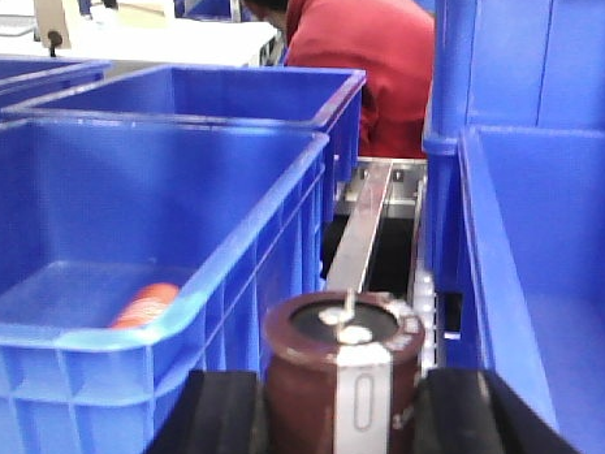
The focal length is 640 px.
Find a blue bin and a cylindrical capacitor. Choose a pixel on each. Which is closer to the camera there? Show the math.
Blue bin: pixel (56, 216), depth ≈ 66.8 cm
Cylindrical capacitor: pixel (342, 376), depth ≈ 9.8 cm
Comparison: 9.8 < 66.8
Closer: cylindrical capacitor
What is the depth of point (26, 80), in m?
0.84
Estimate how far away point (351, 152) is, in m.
0.96
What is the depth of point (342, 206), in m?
0.91
